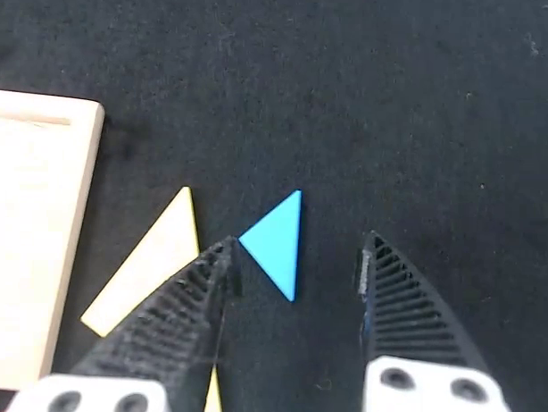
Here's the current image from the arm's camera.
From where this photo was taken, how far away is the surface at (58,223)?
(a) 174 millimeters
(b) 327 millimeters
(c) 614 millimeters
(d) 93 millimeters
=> (a)
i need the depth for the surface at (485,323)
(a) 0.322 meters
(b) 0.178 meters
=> (b)
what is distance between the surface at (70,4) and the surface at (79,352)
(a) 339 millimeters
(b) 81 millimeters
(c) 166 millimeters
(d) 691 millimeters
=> (c)
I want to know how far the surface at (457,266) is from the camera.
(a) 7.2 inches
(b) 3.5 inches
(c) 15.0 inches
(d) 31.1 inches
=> (a)
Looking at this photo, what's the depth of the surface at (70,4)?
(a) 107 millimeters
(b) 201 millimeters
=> (b)
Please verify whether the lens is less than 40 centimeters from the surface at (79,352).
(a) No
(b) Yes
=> (b)
